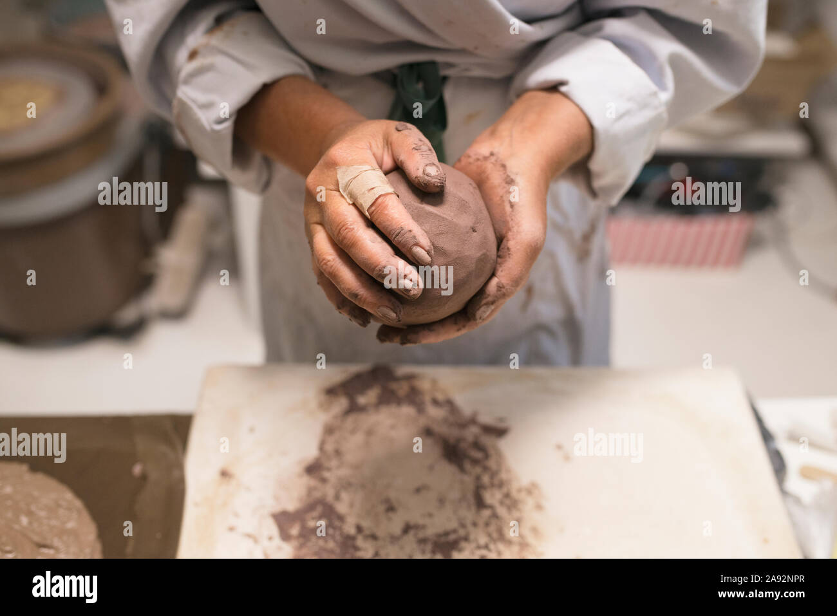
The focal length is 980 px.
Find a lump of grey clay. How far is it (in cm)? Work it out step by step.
Pixel: (451, 244)
Opposite edges: (447, 165), (447, 315)
Size in pixels = 315 - 165 = 150 px
Actual size: about 10.4 cm
Distance from the camera = focal length * actual size / size in pixels = 980 * 10.4 / 150 = 67.9 cm
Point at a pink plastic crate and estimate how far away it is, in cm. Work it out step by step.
Pixel: (680, 239)
Opposite edges: (610, 242), (749, 237)
Size in pixels = sqrt((749 - 610)^2 + (242 - 237)^2) = 139 px
Actual size: about 22.5 cm
Distance from the camera = focal length * actual size / size in pixels = 980 * 22.5 / 139 = 158.6 cm
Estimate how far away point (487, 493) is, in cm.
78.9
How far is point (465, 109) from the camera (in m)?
0.796
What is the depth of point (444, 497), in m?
0.785
